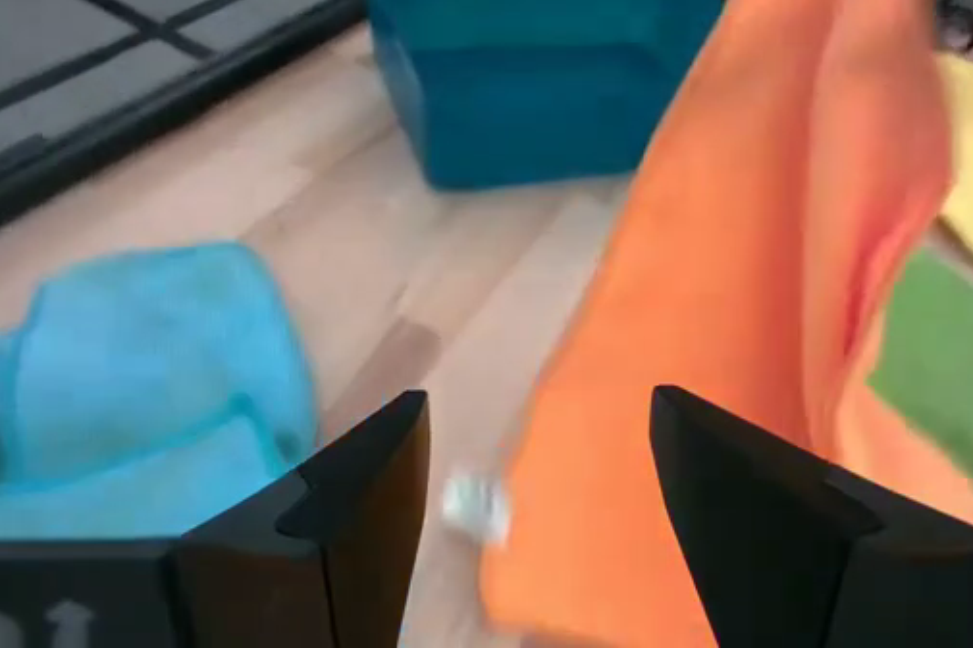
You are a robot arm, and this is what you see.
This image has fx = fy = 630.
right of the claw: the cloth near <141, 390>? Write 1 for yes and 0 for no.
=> 0
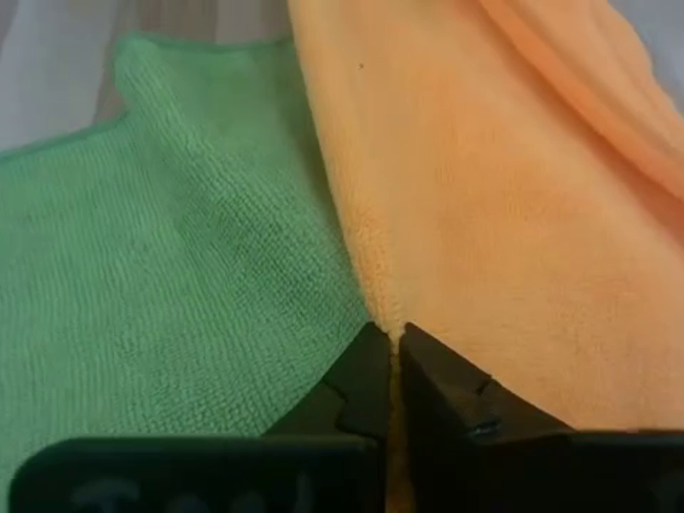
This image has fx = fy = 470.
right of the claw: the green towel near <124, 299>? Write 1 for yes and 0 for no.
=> 0
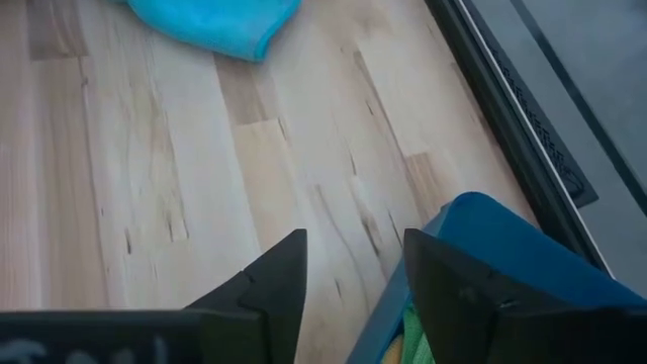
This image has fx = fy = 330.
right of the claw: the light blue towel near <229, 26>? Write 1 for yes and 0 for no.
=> 0
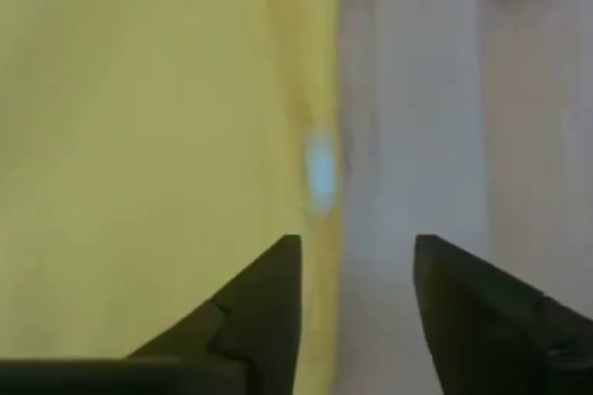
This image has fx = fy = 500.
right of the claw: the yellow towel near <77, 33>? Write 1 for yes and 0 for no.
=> 0
